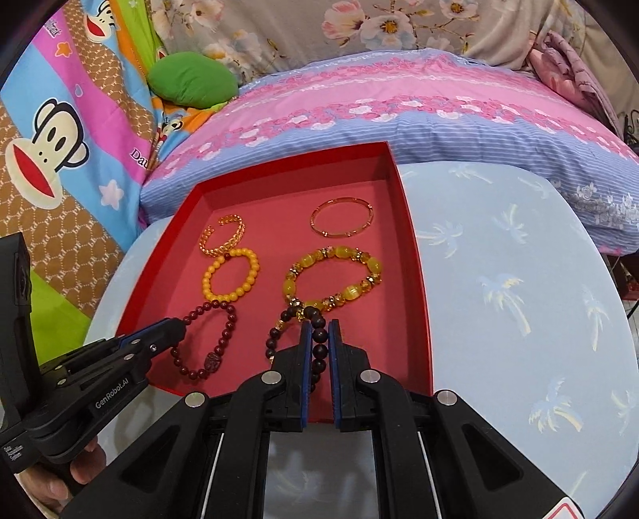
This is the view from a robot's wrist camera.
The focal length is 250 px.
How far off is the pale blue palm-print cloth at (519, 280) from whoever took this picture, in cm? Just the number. 14.7
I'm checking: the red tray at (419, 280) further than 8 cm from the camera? Yes
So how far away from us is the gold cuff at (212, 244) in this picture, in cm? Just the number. 26.7
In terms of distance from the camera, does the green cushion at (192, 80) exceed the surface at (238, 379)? Yes
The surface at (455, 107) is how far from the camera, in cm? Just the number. 29.0
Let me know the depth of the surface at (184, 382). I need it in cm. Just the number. 16.8
